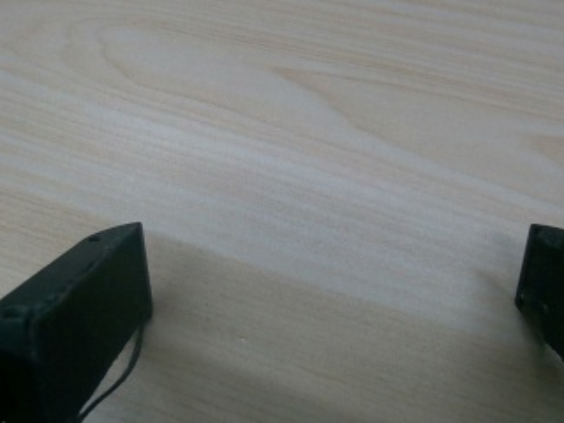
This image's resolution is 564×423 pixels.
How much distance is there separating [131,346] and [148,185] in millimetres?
46

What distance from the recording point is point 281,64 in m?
0.137

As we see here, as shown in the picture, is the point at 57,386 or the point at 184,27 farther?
the point at 184,27

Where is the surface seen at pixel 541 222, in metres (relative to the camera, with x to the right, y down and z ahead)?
(0.074, 0.003, 0.105)

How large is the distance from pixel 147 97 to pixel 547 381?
141 mm

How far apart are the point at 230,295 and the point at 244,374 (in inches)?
0.77

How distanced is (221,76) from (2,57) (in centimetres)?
8.2

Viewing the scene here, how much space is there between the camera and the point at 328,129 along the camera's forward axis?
12.3cm

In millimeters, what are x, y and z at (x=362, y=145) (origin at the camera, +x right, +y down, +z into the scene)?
(25, -21, 119)

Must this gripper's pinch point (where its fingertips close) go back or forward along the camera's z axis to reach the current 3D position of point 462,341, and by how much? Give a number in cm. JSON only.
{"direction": "back", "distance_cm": 2.0}

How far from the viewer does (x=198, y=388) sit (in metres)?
0.089

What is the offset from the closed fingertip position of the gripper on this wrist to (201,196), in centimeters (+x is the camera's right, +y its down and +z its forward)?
(-3.7, -1.3, 0.1)

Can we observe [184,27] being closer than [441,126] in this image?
No

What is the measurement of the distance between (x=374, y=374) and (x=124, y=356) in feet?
0.197

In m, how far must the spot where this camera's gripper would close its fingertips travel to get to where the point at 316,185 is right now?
0.017

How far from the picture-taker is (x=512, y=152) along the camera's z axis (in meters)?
0.116

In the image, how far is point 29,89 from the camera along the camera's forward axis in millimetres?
135

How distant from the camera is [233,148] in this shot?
0.395ft

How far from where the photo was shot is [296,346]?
0.304ft

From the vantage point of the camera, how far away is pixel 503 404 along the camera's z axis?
85 mm

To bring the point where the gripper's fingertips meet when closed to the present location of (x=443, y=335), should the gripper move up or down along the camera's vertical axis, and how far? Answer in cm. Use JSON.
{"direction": "down", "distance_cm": 2.2}

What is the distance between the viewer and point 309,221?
10.8 cm

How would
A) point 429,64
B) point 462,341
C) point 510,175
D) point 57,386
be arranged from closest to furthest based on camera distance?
point 57,386 → point 462,341 → point 510,175 → point 429,64

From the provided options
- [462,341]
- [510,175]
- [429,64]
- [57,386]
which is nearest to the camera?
[57,386]

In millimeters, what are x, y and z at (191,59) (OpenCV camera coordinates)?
(-33, -55, 139)

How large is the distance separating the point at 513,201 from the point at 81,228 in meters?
0.124

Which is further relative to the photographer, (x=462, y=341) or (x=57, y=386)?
(x=462, y=341)
